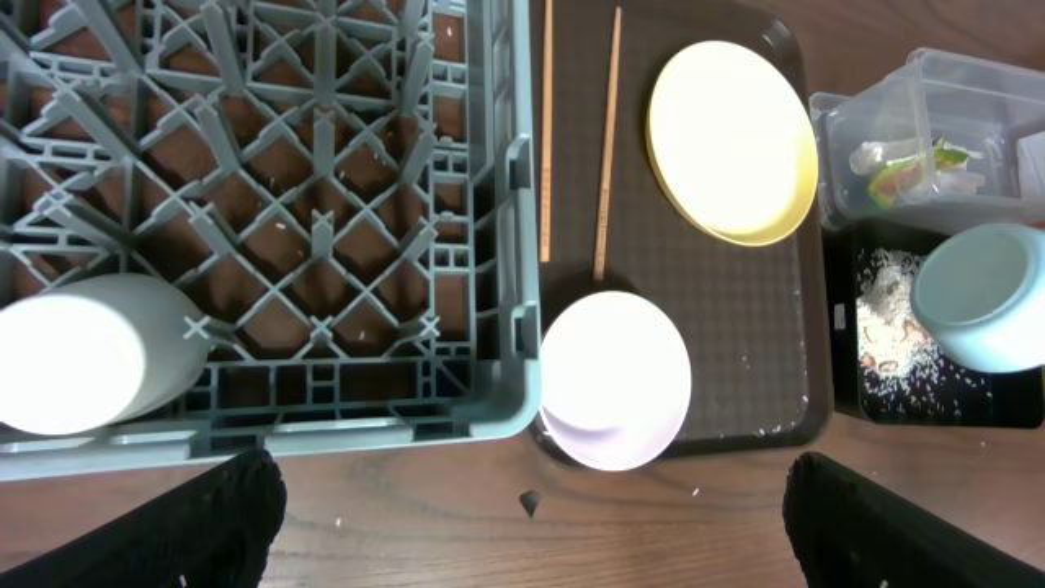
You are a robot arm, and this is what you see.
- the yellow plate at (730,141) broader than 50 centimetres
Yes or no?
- No
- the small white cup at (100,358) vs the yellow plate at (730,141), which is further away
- The yellow plate is further.
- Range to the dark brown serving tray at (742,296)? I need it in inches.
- It's 18.3 inches away.
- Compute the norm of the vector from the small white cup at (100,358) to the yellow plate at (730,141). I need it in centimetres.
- Approximately 47.5 centimetres.
